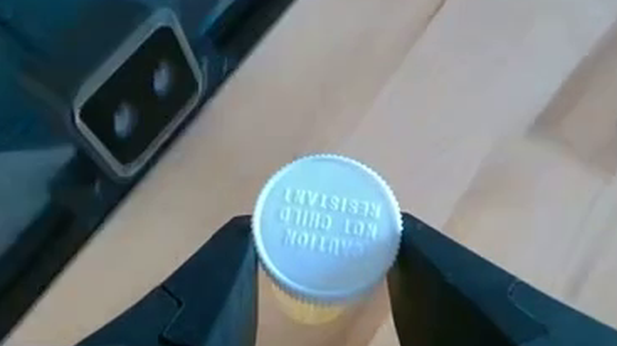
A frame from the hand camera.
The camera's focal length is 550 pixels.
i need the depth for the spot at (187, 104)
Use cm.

18 centimeters

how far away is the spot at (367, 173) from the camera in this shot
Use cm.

10 centimeters

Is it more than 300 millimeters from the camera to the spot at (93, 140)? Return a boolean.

False

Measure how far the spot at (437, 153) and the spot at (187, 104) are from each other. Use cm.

9 centimeters

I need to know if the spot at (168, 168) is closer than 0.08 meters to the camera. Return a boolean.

False

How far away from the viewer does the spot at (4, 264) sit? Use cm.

18 centimeters

